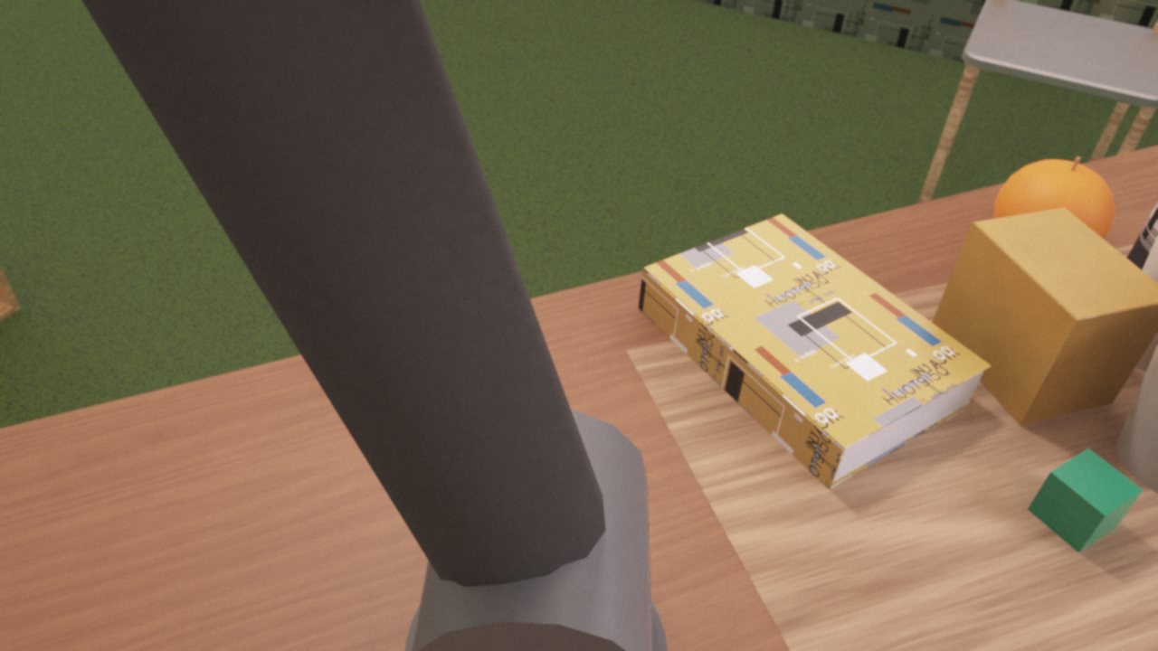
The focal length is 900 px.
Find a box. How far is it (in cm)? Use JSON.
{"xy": [1048, 313], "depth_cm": 50.8}
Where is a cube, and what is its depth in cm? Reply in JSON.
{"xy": [1084, 499], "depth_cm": 46.4}
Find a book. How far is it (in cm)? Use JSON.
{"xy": [810, 345], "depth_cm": 54.1}
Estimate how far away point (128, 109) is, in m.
2.641
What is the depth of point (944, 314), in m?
0.596
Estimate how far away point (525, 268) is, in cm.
215.7
